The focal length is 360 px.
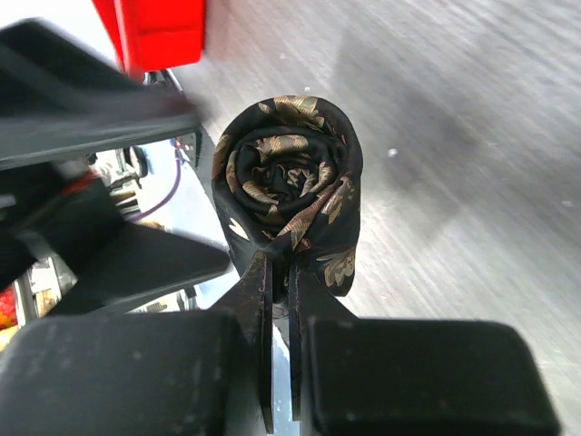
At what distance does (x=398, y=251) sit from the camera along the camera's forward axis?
203mm

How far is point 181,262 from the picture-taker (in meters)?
0.20

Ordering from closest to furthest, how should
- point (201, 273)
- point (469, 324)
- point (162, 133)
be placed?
point (469, 324)
point (162, 133)
point (201, 273)

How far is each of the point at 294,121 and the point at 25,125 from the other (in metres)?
0.10

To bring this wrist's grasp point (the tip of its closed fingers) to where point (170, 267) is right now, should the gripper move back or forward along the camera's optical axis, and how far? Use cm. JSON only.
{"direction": "forward", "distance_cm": 4.4}

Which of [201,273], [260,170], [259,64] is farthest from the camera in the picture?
[259,64]

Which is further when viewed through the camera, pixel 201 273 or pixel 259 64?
pixel 259 64

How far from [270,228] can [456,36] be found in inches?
4.08

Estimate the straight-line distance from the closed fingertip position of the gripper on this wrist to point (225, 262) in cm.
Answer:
5.6

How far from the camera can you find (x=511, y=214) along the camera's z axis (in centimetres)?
14.1

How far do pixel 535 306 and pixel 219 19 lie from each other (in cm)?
31.1

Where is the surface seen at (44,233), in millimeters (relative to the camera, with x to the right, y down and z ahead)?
(-121, 8, 172)

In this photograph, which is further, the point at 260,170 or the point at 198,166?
the point at 198,166

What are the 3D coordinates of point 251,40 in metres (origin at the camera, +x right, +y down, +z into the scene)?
(-0.031, -0.136, 0.271)

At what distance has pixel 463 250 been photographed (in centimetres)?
16.6

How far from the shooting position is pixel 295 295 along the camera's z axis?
9.9 centimetres

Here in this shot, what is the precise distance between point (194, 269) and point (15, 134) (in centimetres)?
10.2

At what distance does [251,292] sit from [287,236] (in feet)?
0.09

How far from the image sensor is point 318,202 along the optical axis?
127 mm

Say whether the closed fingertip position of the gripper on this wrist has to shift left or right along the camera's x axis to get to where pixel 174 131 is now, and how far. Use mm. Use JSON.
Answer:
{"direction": "left", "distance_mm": 39}

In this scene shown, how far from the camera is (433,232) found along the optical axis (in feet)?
0.58

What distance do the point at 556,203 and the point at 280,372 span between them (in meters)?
0.41

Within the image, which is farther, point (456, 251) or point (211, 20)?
point (211, 20)

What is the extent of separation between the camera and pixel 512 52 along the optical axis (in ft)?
0.40

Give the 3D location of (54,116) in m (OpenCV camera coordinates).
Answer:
(-0.078, -0.033, 0.116)

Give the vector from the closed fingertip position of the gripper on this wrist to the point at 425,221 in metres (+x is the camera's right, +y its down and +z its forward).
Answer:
(0.070, -0.016, 0.030)

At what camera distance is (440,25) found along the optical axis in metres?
0.14
